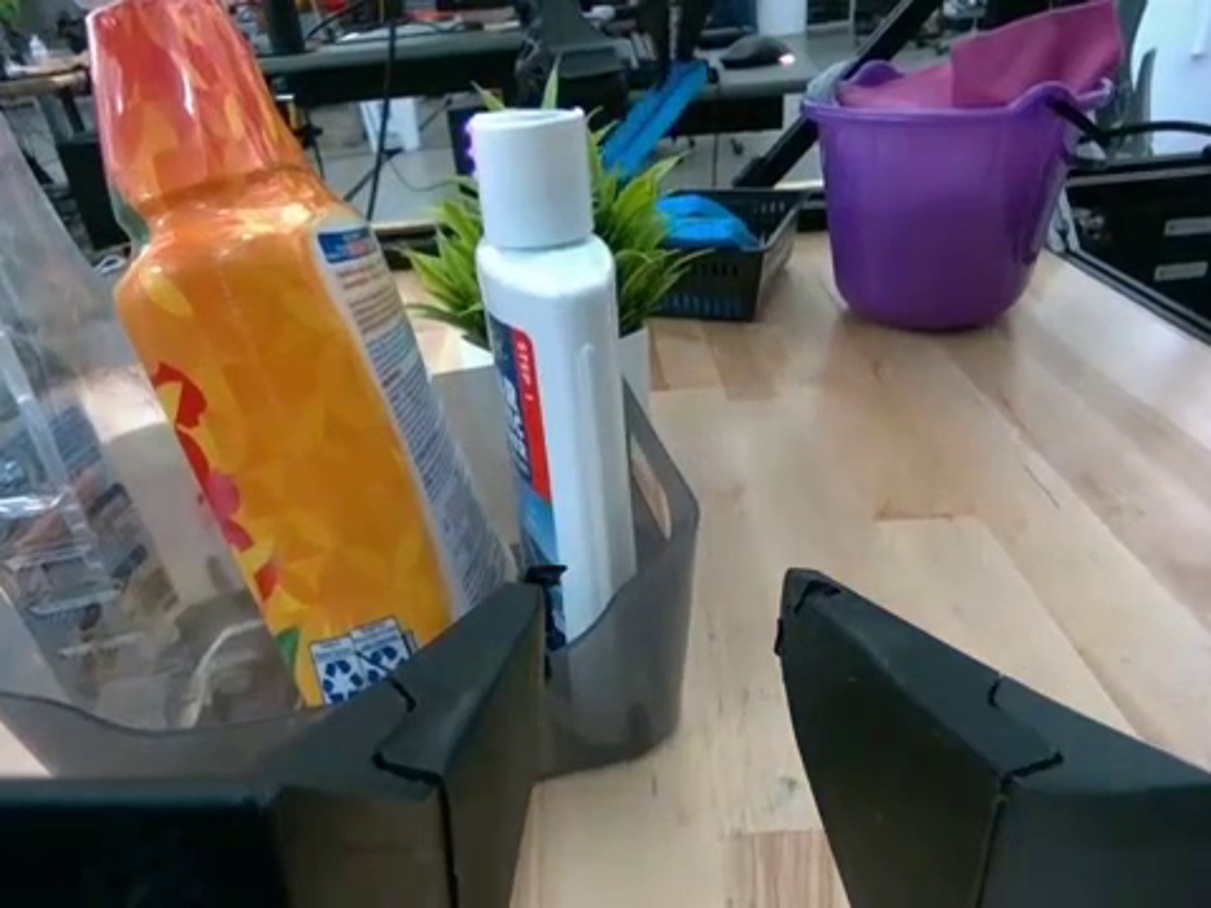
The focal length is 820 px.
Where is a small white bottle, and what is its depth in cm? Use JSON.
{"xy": [543, 253], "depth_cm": 18.9}
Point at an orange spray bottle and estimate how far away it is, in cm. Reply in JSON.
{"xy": [258, 298], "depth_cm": 19.1}
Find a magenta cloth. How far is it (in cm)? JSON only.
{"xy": [1058, 46], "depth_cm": 45.0}
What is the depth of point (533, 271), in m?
0.186
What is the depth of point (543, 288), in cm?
18.2
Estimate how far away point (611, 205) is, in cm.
33.3
